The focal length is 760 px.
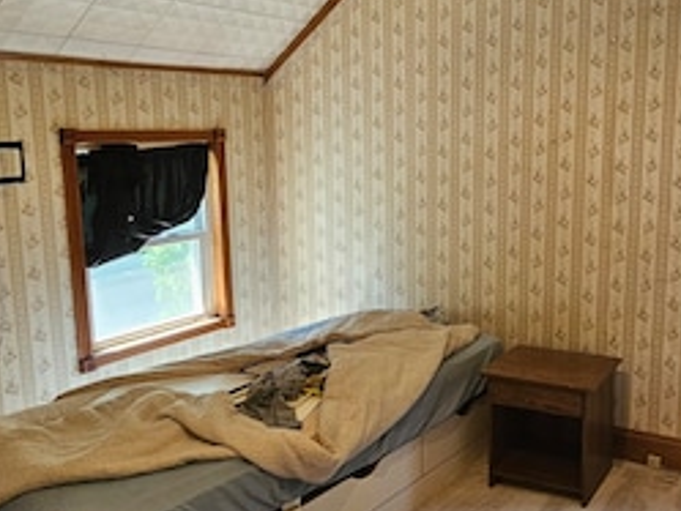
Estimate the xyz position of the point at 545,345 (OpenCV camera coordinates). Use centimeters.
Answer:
(99, 44, 357)

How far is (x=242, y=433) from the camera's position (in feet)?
8.55

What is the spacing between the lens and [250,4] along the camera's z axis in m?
3.84

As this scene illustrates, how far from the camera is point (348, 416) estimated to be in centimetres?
279

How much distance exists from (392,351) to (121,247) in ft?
5.21

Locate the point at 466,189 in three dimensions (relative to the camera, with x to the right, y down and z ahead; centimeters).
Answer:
(63, -32, 374)

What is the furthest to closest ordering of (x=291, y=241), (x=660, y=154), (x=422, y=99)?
(x=291, y=241) → (x=422, y=99) → (x=660, y=154)

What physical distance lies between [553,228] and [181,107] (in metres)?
2.03

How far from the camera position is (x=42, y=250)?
384 centimetres

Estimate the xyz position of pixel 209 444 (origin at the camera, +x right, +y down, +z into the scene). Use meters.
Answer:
(-0.38, 0.60, 2.63)

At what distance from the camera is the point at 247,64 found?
4.40 m

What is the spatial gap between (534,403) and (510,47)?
1.64m

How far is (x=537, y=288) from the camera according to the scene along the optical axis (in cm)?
356

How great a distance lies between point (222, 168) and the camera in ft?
14.5

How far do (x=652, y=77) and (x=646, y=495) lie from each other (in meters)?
1.80

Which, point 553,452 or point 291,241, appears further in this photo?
point 291,241

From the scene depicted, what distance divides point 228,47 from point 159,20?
0.50 m

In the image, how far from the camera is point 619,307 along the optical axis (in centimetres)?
330

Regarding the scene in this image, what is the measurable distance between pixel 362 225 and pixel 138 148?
1.14 metres

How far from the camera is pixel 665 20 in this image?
2977mm

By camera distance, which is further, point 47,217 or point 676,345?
point 47,217

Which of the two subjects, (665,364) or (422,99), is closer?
(665,364)

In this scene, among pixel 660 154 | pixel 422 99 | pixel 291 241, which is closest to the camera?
pixel 660 154
